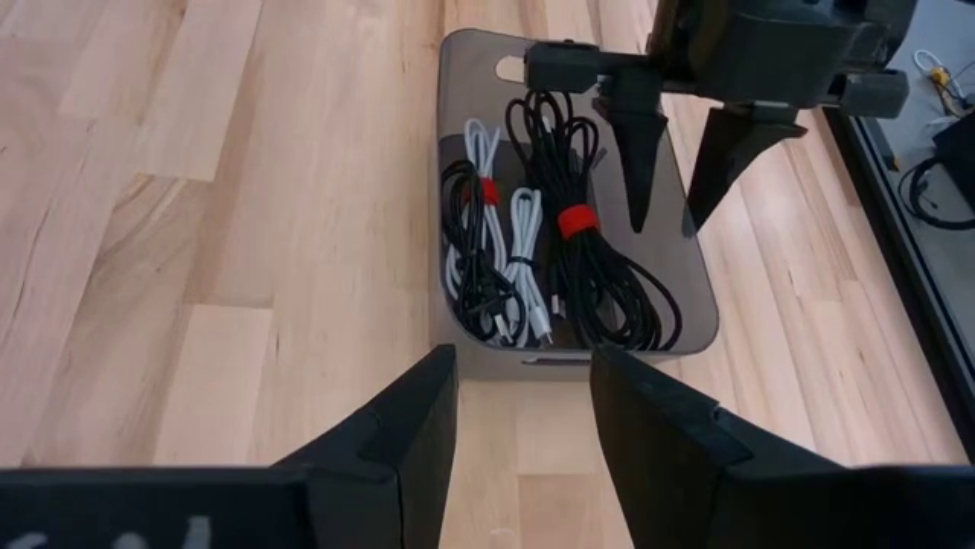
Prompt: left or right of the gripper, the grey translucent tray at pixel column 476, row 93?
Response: Left.

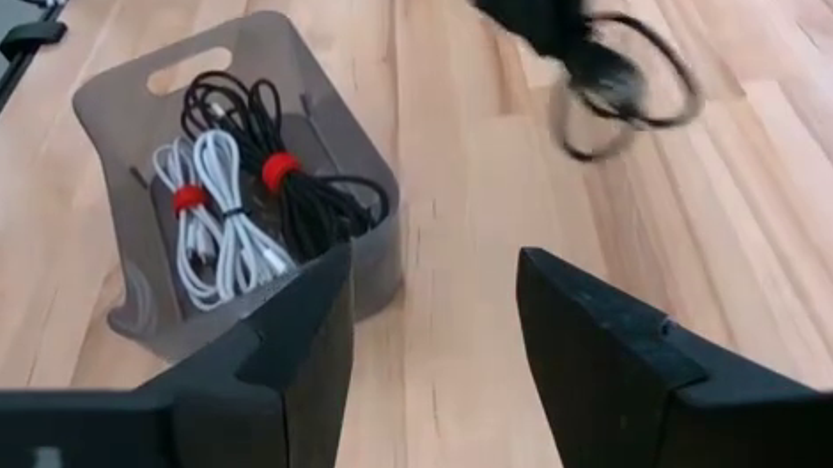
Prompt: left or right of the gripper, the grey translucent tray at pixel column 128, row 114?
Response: Left.

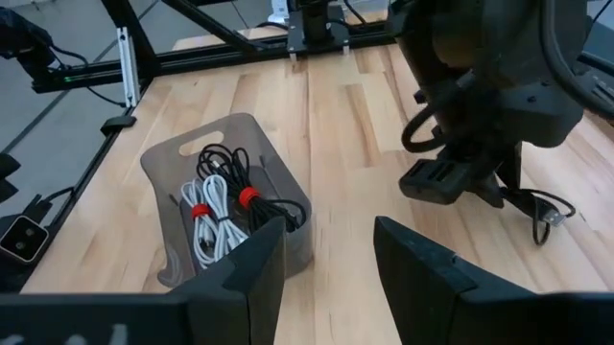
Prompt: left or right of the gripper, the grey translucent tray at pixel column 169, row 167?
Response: Left.

